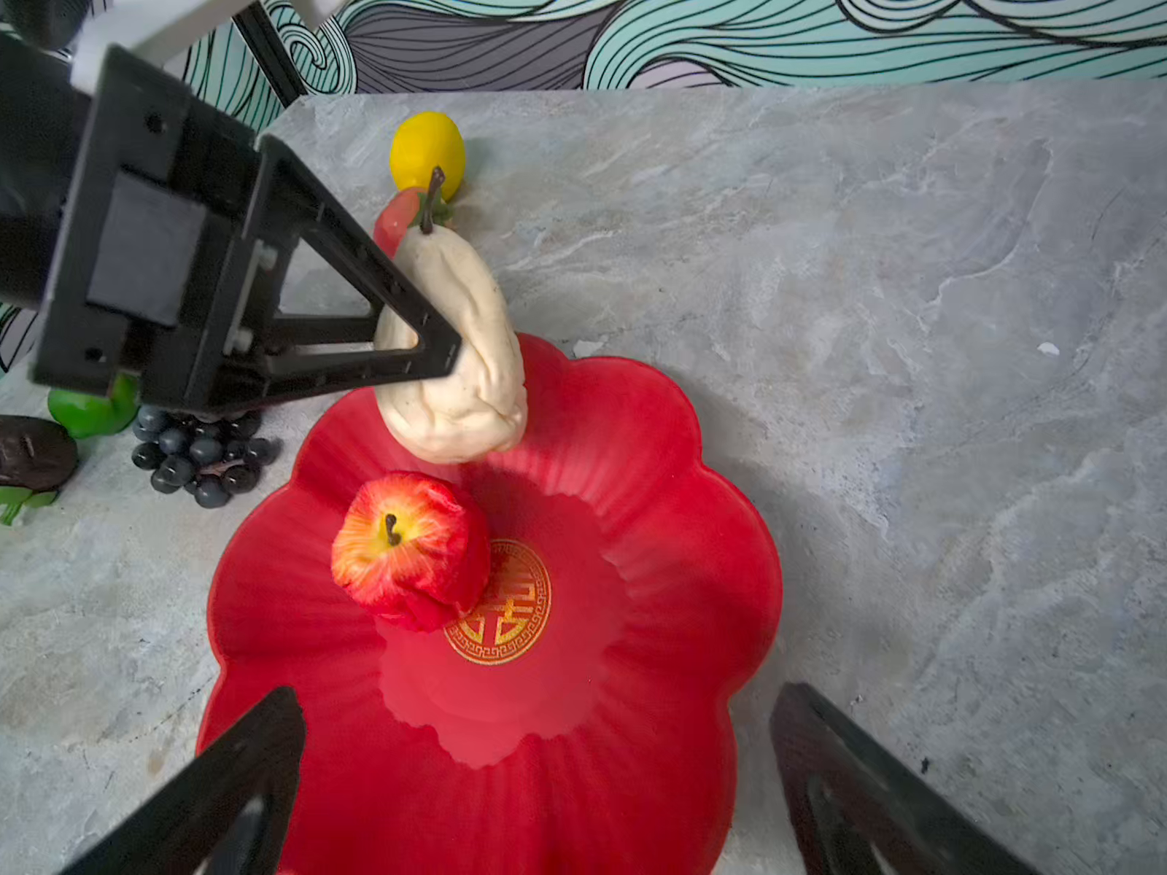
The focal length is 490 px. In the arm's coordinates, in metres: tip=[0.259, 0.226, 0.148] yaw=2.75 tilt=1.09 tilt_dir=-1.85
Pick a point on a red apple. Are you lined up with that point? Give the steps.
Red apple: at (408, 548)
Going straight down, the gripper lands at: (599, 761)
Offset right in the picture ≈ -0.071 m
Offset up in the picture ≈ 0.069 m
Picture right, in the arm's axes = (cos(yaw), sin(yaw)) = (cos(2.75), sin(2.75)) = (-0.924, 0.382)
Picture up, in the arm's axes = (-sin(yaw), cos(yaw)) = (-0.382, -0.924)
Move = offset right * picture right + offset up * picture up = -0.071 * (-0.924, 0.382) + 0.069 * (-0.382, -0.924) = (0.039, -0.091) m
New position = tip + move = (0.259, 0.226) + (0.039, -0.091) = (0.298, 0.135) m
Length of the move = sqrt(0.039^2 + (-0.091)^2) = 0.099 m
Lined up (within 0.02 m)? 0.099 >= 0.02, so no
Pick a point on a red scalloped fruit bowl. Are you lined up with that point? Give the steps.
Red scalloped fruit bowl: at (649, 530)
Going straight down, the gripper lands at: (599, 761)
Offset right in the picture ≈ 0.031 m
Offset up in the picture ≈ 0.090 m
Picture right, in the arm's axes = (cos(yaw), sin(yaw)) = (cos(2.75), sin(2.75)) = (-0.924, 0.382)
Picture up, in the arm's axes = (-sin(yaw), cos(yaw)) = (-0.382, -0.924)
Move = offset right * picture right + offset up * picture up = 0.031 * (-0.924, 0.382) + 0.090 * (-0.382, -0.924) = (-0.063, -0.071) m
New position = tip + move = (0.259, 0.226) + (-0.063, -0.071) = (0.196, 0.155) m
Length of the move = sqrt((-0.063)^2 + (-0.071)^2) = 0.095 m
Lined up (within 0.02 m)? 0.095 >= 0.02, so no
